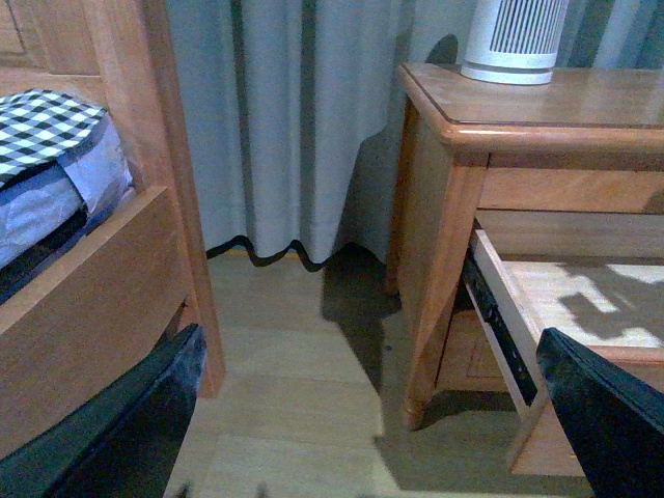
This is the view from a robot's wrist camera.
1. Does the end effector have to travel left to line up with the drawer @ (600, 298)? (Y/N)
N
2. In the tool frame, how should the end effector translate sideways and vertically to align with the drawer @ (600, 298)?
273 millimetres to the right, 185 millimetres down
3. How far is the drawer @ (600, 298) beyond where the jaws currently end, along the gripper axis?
272 millimetres
